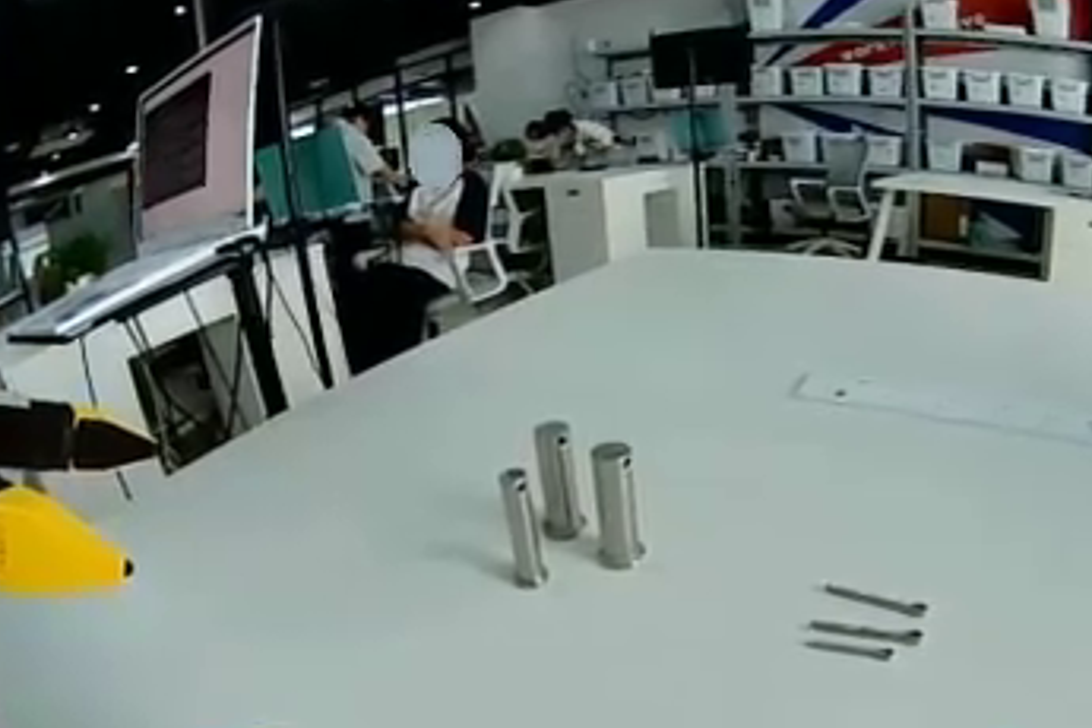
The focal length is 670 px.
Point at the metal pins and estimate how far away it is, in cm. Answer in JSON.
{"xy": [571, 498], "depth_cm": 37.4}
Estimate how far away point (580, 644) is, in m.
0.300
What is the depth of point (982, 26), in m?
3.608
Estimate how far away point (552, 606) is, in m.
0.326
